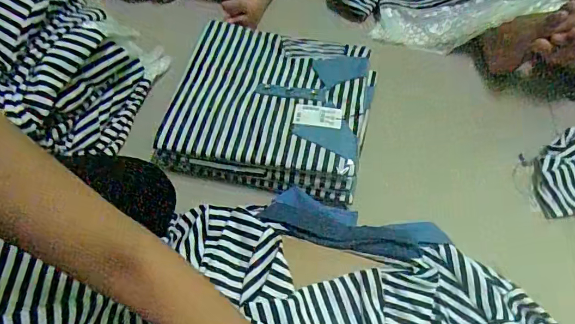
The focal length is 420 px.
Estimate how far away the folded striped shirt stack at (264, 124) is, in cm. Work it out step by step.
Opposite edges: (175, 92), (366, 130)
Physical span: about 29.5 cm
Span in the image = sqrt((366 - 175)^2 + (130 - 92)^2) = 195 px
Distance = focal length * physical span / span in the image = 420 * 29.5 / 195 = 63.5 cm
